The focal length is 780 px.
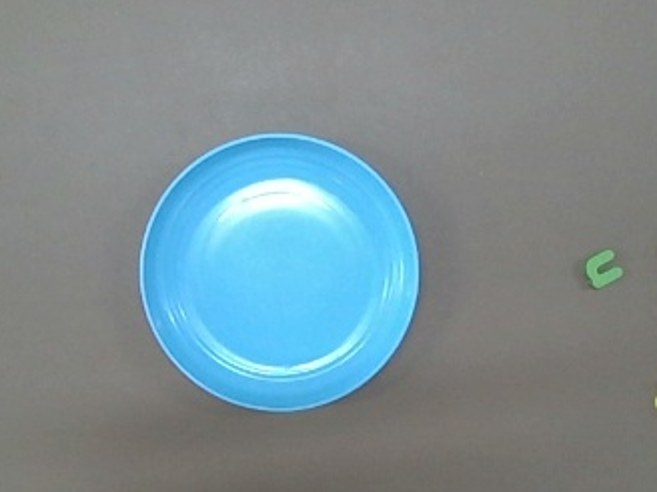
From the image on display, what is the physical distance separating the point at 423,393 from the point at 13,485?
0.320 m

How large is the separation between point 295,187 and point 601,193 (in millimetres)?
225

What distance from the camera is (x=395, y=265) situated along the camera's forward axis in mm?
560

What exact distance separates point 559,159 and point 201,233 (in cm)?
26.7

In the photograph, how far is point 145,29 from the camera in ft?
1.845

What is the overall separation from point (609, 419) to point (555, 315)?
91 mm

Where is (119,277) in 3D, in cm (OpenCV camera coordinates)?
(-15.5, 2.3, 56.8)

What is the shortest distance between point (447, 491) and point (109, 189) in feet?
1.118

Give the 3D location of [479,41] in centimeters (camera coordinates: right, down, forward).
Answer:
(10.8, -14.7, 57.4)

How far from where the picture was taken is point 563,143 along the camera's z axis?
579 millimetres

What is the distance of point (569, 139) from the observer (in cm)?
57.9

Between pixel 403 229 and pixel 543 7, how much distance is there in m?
0.190

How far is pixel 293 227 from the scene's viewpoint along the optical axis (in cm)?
56.5

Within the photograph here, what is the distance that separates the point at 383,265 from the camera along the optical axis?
1.849 feet

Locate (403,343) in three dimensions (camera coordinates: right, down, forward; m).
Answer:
(0.056, 0.073, 0.580)

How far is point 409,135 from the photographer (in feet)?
1.883

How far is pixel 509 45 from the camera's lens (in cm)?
57.5

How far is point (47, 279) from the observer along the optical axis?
0.565m
